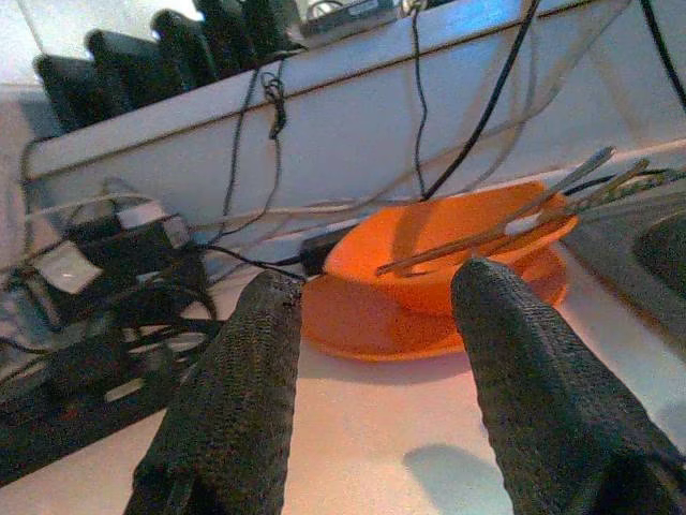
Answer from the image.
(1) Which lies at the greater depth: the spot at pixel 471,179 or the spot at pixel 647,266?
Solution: Of the spot at pixel 471,179 and the spot at pixel 647,266, the more remote from the camera is the spot at pixel 471,179.
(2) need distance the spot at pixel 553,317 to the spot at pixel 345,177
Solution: The spot at pixel 553,317 and the spot at pixel 345,177 are 45.1 centimeters apart.
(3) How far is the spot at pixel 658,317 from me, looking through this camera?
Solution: The spot at pixel 658,317 has a depth from the camera of 26.1 centimeters.
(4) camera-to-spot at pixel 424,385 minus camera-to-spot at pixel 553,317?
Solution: Behind the spot at pixel 553,317, at a greater camera distance, sits the spot at pixel 424,385, by 18.8 centimeters.
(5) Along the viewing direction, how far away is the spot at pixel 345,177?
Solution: Judging by eye, the spot at pixel 345,177 is 50.9 centimeters from the camera.
